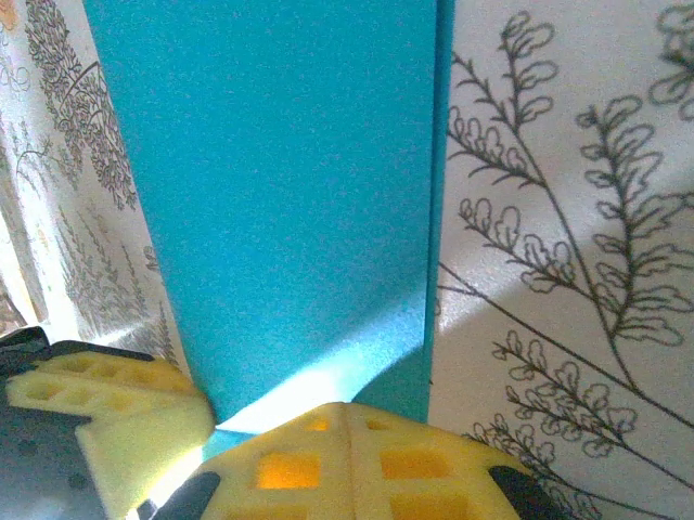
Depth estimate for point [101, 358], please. 0.161 m.
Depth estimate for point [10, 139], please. 0.213 m.
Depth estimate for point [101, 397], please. 0.138 m.
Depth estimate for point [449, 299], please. 0.063 m.
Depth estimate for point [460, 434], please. 0.072 m.
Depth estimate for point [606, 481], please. 0.056 m.
